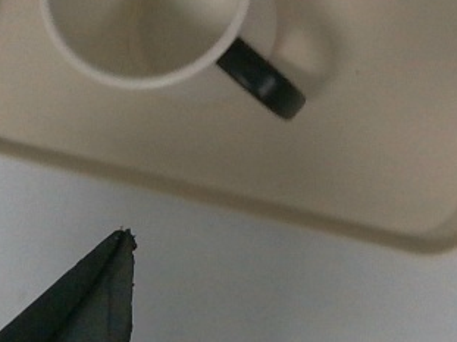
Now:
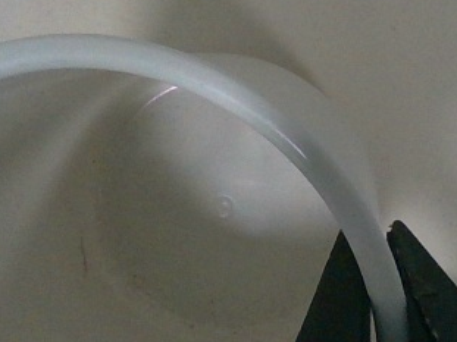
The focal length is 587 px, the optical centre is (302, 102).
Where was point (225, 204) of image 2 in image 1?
[216, 24]
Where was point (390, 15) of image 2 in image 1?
out of view
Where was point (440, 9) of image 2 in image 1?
out of view
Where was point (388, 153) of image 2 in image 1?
out of view
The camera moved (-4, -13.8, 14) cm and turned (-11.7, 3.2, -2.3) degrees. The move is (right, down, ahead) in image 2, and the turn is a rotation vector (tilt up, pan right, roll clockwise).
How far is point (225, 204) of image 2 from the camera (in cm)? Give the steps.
In image 1: (216, 24)
Lens distortion: small
Without the rotation = (216, 24) rotated by (11.7, -3.2, 2.3) degrees = (183, -109)
Parallax in y = -109 - 204 = -313 px
Pixels from centre = -109 - 102 = -211 px
Depth = (focal length · move down - pixels from centre · move ahead) / parallax = (587 · (-13.8) - (-211) · 14) / (-313) = (-8100.6 - (-2954)) / (-313) = -5146.6 / (-313) = 16.4 cm
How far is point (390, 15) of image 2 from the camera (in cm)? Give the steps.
In image 1: out of view, so can't triangulate
Depth by eye ≈ 16.6 cm
